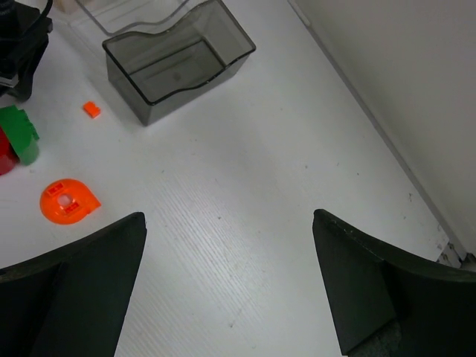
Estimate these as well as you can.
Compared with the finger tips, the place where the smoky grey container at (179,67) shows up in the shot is higher.
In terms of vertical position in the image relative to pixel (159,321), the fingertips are further up.
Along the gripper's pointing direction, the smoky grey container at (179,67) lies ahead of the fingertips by 11 inches.
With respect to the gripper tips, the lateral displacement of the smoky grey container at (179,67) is 3 inches left.
